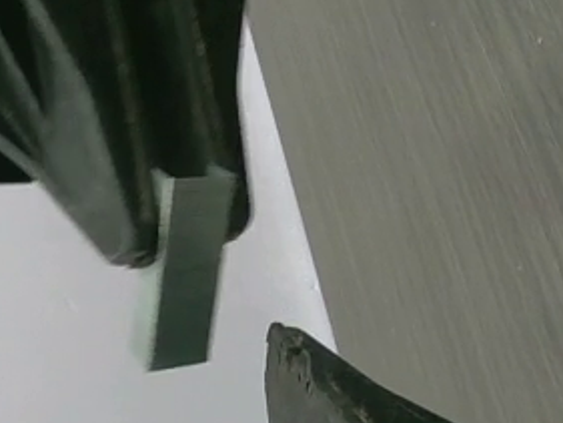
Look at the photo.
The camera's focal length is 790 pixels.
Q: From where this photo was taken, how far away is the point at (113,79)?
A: About 13.5 centimeters.
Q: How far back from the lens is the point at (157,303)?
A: About 13.3 centimeters.
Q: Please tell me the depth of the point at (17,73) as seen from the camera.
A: About 15.3 centimeters.
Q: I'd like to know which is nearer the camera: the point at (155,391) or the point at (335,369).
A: The point at (335,369).
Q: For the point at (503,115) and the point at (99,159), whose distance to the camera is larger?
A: The point at (503,115).
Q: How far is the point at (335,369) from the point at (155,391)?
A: About 55.4 centimeters.
